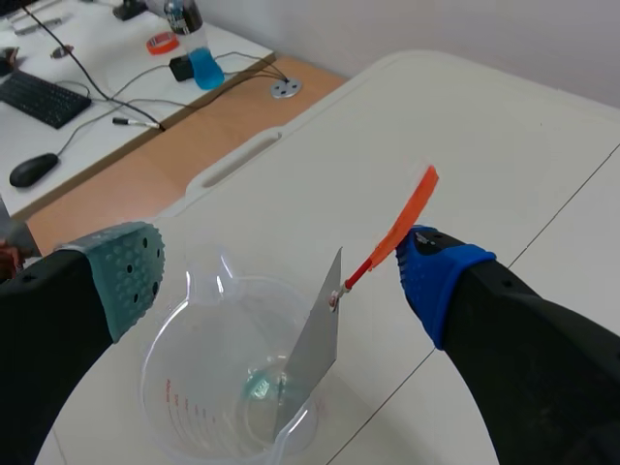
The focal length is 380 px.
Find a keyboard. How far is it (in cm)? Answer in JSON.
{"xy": [44, 101], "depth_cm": 97.0}
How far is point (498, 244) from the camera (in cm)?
29.5
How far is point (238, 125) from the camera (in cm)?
80.5
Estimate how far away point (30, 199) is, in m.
0.761
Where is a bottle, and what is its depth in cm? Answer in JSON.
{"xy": [184, 16], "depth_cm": 77.0}
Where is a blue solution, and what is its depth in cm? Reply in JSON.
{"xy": [207, 72], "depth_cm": 87.9}
